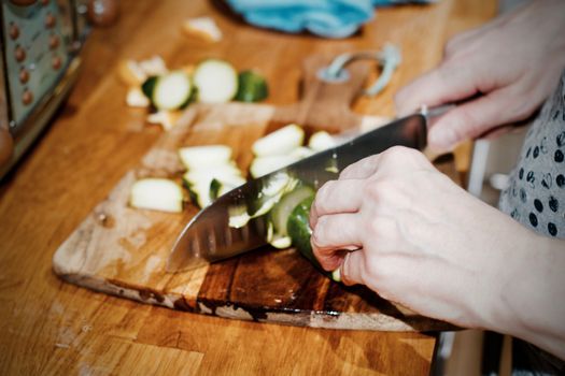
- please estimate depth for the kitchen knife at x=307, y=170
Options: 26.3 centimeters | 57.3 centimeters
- 57.3 centimeters
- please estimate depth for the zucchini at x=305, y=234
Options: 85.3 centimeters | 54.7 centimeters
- 54.7 centimeters
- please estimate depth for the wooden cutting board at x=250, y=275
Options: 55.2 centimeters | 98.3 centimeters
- 55.2 centimeters
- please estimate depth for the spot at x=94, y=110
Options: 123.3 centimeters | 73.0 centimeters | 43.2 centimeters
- 73.0 centimeters
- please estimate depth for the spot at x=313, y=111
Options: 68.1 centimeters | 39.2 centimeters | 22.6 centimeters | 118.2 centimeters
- 68.1 centimeters
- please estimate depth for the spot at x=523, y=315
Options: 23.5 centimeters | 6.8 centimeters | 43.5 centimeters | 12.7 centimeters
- 43.5 centimeters
